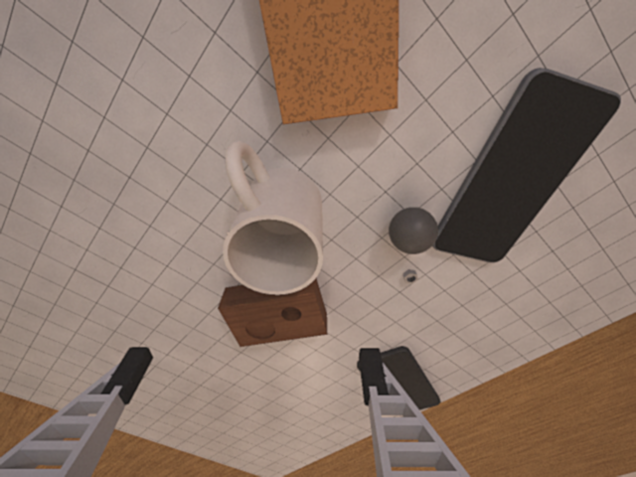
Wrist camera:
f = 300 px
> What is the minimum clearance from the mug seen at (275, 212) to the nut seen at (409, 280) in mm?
107
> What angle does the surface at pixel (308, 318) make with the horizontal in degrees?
0
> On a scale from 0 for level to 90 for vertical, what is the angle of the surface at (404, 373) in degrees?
0
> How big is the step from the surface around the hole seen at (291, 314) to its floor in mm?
10
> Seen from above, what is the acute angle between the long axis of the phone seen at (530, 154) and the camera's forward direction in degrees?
15
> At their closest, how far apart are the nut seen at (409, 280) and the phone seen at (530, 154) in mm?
32
